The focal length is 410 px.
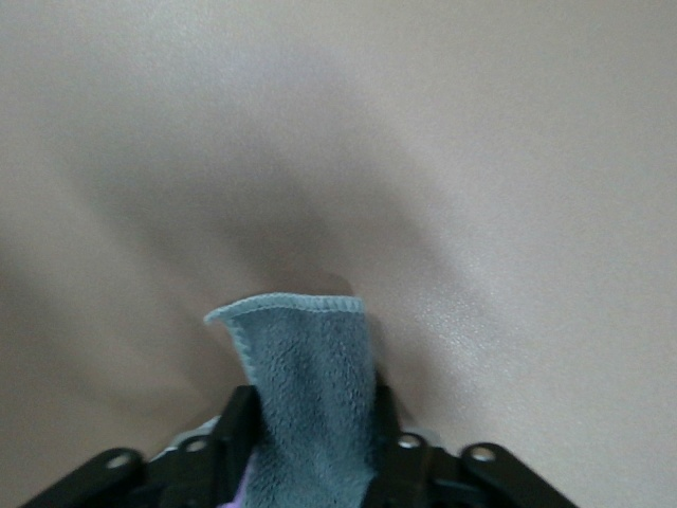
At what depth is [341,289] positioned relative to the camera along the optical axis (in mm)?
145

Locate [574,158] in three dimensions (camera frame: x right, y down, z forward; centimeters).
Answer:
(8.1, -3.4, 14.0)

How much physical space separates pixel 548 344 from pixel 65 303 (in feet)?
0.57

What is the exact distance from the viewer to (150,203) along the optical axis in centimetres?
14.6

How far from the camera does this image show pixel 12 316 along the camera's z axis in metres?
0.15

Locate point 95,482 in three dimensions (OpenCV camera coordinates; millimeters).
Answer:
(-60, 55, 98)

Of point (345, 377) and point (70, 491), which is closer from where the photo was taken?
point (70, 491)

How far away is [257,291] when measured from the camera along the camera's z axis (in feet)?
0.48

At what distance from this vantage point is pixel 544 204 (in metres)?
0.14

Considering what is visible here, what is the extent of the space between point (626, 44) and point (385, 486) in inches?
6.22

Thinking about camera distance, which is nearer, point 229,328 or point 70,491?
point 70,491

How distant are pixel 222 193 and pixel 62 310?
0.241 ft

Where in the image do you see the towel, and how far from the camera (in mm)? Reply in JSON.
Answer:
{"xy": [309, 397], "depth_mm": 135}

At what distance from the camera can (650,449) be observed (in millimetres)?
143

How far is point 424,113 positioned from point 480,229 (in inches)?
1.75

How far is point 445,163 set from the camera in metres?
0.14

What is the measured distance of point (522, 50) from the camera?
139 mm
